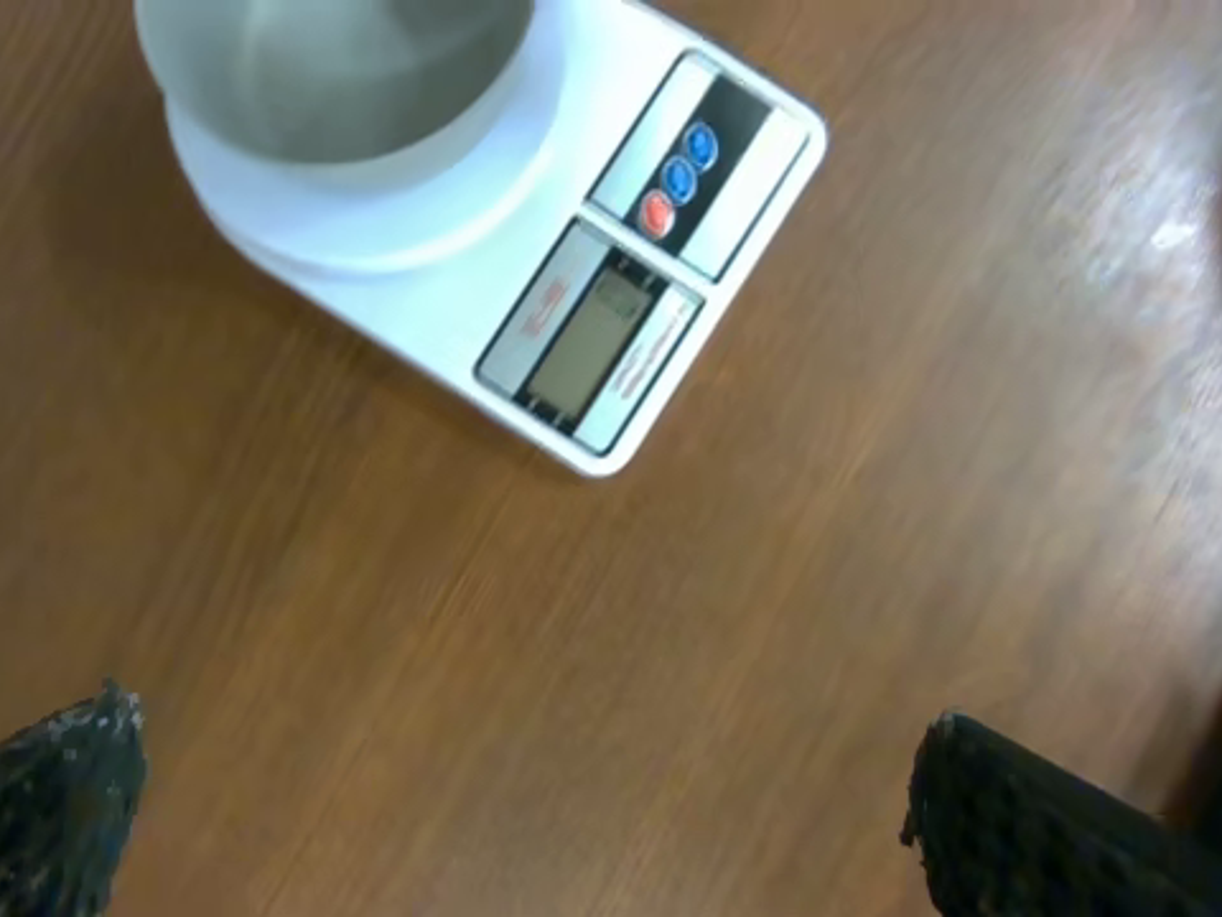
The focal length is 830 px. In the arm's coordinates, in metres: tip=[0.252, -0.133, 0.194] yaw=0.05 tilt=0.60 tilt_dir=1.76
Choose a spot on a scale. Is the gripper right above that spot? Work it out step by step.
Scale: pixel (548, 306)
Going straight down, the gripper lands at: (587, 631)
Gap right in the image ≈ -0.013 m
Gap up in the image ≈ 0.113 m
Image right, in the arm's axes = (cos(yaw), sin(yaw)) = (cos(0.05), sin(0.05)) = (0.999, 0.050)
Image up, in the arm's axes = (-sin(yaw), cos(yaw)) = (-0.050, 0.999)
Move = gap right × image right + gap up × image up = -0.013 × (0.999, 0.050) + 0.113 × (-0.050, 0.999) = (-0.019, 0.112) m
New position = tip + move = (0.252, -0.133) + (-0.019, 0.112) = (0.233, -0.021) m
Distance to move = √((-0.019)² + 0.112²) = 0.114 m
Lined up (within 0.02 m)? 0.114 ≥ 0.02, so no
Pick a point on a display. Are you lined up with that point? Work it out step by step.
Display: pixel (609, 314)
Going straight down, the gripper lands at: (587, 631)
Gap right in the image ≈ 0.008 m
Gap up in the image ≈ 0.111 m
Image right, in the arm's axes = (cos(yaw), sin(yaw)) = (cos(0.05), sin(0.05)) = (0.999, 0.050)
Image up, in the arm's axes = (-sin(yaw), cos(yaw)) = (-0.050, 0.999)
Move = gap right × image right + gap up × image up = 0.008 × (0.999, 0.050) + 0.111 × (-0.050, 0.999) = (0.002, 0.111) m
New position = tip + move = (0.252, -0.133) + (0.002, 0.111) = (0.254, -0.022) m
Distance to move = √(0.002² + 0.111²) = 0.111 m
Lined up (within 0.02 m)? 0.111 ≥ 0.02, so no
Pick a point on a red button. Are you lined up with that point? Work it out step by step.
Red button: pixel (655, 215)
Going straight down, the gripper lands at: (587, 631)
Gap right in the image ≈ 0.024 m
Gap up in the image ≈ 0.147 m
Image right, in the arm's axes = (cos(yaw), sin(yaw)) = (cos(0.05), sin(0.05)) = (0.999, 0.050)
Image up, in the arm's axes = (-sin(yaw), cos(yaw)) = (-0.050, 0.999)
Move = gap right × image right + gap up × image up = 0.024 × (0.999, 0.050) + 0.147 × (-0.050, 0.999) = (0.017, 0.148) m
New position = tip + move = (0.252, -0.133) + (0.017, 0.148) = (0.269, 0.015) m
Distance to move = √(0.017² + 0.148²) = 0.149 m
Lined up (within 0.02 m)? 0.149 ≥ 0.02, so no
